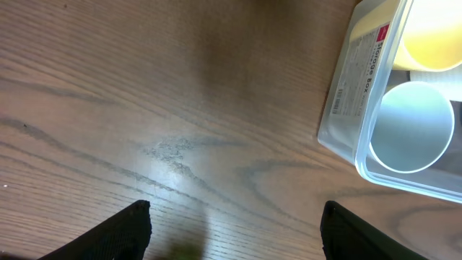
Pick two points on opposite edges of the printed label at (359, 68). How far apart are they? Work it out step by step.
Real size ≈ 7.4 cm
Edges: (346, 115), (370, 31)
Size in pixels = √((370 − 346)² + (115 − 31)²) = 87 px
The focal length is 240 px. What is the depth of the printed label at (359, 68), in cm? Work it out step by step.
Distance from the camera = focal length × real size / size in pixels = 240 × 7.4 / 87 = 20.4 cm
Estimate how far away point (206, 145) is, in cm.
26.4
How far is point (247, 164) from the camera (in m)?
0.272
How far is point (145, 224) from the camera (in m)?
0.094
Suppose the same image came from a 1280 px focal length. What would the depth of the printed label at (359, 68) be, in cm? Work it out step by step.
Distance from the camera = focal length × real size / size in pixels = 1280 × 7.4 / 87 = 108.9 cm
